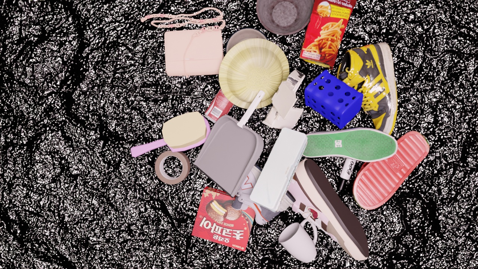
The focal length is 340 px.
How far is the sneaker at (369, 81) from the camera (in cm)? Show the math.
Opposite edges: (377, 43), (389, 134)
Real size across the view ≈ 23.2 cm
Apparent size = √((389 − 377)² + (134 − 43)²) = 92 px
Distance = focal length × real size / apparent size = 340 × 23.2 / 92 = 85.7 cm
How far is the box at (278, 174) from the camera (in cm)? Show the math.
Opposite edges: (296, 131), (262, 206)
Real size across the view ≈ 19.7 cm
Apparent size = √((296 − 262)² + (206 − 131)²) = 82 px
Distance = focal length × real size / apparent size = 340 × 19.7 / 82 = 81.7 cm
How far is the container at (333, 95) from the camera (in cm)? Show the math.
Opposite edges: (309, 83), (356, 114)
Real size across the view ≈ 13.9 cm
Apparent size = √((356 − 309)² + (114 − 83)²) = 56 px
Distance = focal length × real size / apparent size = 340 × 13.9 / 56 = 84.4 cm
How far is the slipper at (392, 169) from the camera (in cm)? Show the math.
Opposite edges: (418, 132), (357, 204)
Real size across the view ≈ 24.2 cm
Apparent size = √((418 − 357)² + (204 − 132)²) = 94 px
Distance = focal length × real size / apparent size = 340 × 24.2 / 94 = 87.5 cm
